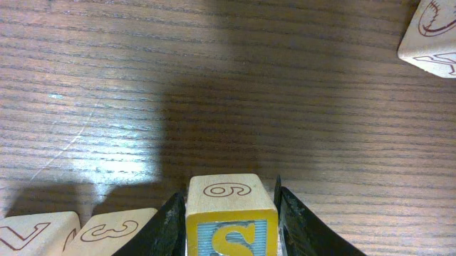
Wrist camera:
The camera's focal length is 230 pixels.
<question>Estimate depth: the cube at (37, 235). Measure in cm.</question>
<answer>Its depth is about 8.3 cm.</answer>
<question>How far across, left or right, is the block at (231, 219) from the jaws, in cm?</question>
<answer>From here, 0.2 cm right.</answer>
<question>does the gripper need to shift left to line up with the cube at (37, 235)</question>
<answer>yes</answer>
